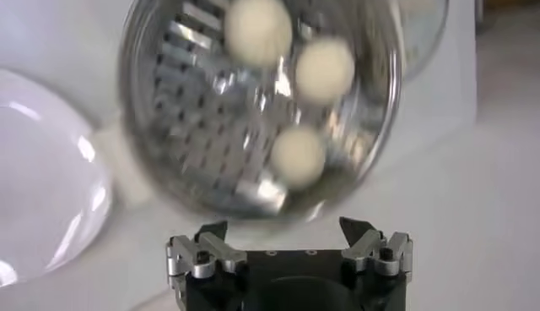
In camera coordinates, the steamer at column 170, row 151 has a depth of 0.322 m.
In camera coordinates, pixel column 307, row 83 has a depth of 0.330 m.
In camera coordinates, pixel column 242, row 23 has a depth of 0.276 m.
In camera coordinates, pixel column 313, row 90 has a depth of 0.332 m.
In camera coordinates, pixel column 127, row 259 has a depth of 0.486 m.
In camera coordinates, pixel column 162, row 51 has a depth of 0.288 m.
